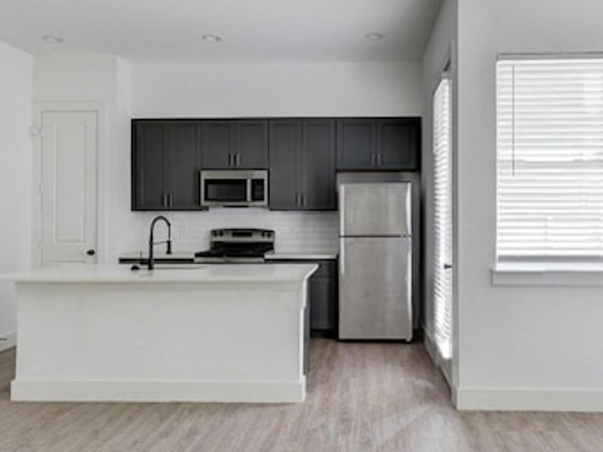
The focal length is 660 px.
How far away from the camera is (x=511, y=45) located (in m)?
4.06

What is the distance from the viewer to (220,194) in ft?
22.3

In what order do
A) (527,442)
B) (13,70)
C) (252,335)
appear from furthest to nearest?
(13,70) → (252,335) → (527,442)

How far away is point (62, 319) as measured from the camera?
14.2 feet

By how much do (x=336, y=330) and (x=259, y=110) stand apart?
2393mm

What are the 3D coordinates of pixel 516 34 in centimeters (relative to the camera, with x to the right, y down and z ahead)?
(134, -119, 406)

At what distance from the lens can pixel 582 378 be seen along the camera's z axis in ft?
13.4

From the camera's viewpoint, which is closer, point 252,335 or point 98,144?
point 252,335

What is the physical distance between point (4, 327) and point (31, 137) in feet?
6.03

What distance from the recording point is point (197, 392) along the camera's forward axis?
14.0 ft

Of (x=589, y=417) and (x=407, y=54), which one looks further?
(x=407, y=54)

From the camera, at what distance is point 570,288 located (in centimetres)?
406

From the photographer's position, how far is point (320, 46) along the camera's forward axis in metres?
6.20

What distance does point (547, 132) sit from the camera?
4133 millimetres

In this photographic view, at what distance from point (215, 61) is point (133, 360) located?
357 cm

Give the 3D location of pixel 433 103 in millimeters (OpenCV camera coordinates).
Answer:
(1146, -1067, 5694)

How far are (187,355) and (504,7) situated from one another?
2.98 metres

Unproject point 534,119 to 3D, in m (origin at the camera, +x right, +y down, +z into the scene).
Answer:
(1.46, -0.67, 4.13)

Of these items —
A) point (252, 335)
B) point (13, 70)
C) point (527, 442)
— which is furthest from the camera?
point (13, 70)

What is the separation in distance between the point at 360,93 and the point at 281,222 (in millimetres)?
1603

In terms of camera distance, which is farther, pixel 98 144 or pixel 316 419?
pixel 98 144

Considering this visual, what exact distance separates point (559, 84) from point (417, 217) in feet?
8.70

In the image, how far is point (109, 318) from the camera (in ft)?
14.1
